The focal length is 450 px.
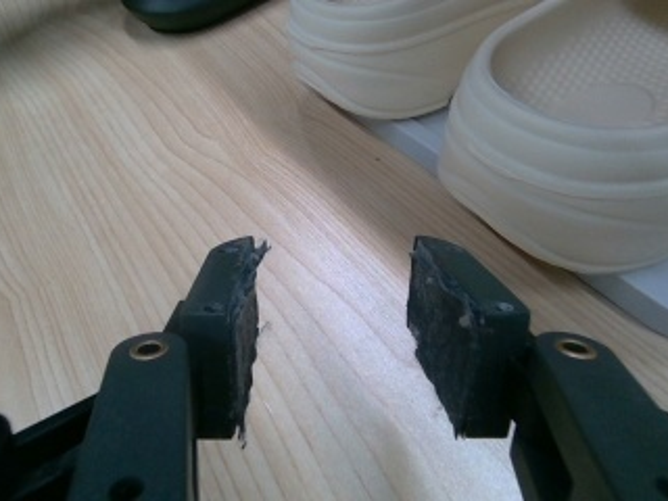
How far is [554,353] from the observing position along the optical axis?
7.2 cm

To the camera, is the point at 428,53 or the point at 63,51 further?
the point at 63,51

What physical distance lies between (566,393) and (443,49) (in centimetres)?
16.2

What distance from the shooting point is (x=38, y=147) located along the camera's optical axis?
24.6 centimetres

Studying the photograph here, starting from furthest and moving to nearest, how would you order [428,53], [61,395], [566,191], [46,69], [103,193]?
[46,69]
[103,193]
[428,53]
[61,395]
[566,191]

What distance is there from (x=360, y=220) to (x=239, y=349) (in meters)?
0.123

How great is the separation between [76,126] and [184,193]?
0.100 meters

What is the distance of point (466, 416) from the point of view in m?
0.083

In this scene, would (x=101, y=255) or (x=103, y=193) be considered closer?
(x=101, y=255)

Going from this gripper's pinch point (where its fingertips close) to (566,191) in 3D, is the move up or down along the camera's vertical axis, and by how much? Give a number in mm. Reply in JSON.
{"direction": "up", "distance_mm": 25}

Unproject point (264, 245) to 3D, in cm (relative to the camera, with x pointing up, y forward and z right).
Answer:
(0.2, 19.2, -3.0)

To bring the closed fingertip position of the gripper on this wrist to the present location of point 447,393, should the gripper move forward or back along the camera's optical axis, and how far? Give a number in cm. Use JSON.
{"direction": "back", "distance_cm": 2.3}

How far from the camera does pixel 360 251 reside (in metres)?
0.186

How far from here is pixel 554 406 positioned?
0.065 m

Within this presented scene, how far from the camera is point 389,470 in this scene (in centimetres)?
13.8

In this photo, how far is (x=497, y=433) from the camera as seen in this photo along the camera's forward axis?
84 mm

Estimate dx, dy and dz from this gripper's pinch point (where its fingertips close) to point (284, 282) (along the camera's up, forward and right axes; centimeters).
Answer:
(-0.4, 6.8, -1.9)

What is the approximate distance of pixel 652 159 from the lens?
0.121 meters

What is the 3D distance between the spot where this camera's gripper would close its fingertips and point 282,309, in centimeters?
6.5

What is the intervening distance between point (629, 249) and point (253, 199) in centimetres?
14.3

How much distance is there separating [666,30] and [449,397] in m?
0.179

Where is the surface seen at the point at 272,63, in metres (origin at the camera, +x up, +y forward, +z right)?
(0.112, 0.270, -0.037)

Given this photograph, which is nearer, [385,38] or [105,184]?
[385,38]

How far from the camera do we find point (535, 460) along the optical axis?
0.072 metres

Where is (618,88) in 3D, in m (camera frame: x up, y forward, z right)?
(0.057, 0.166, 0.099)

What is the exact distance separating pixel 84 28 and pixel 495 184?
33.1 cm

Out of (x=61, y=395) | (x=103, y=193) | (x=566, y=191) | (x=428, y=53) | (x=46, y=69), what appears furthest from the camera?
(x=46, y=69)
